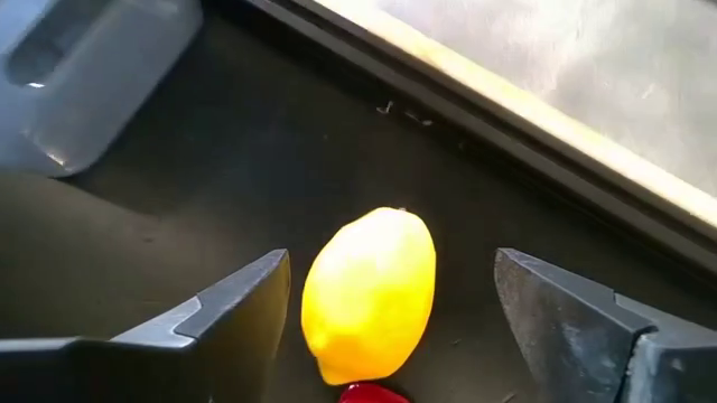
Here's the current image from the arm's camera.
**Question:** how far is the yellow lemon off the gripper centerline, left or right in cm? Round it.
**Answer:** left by 1

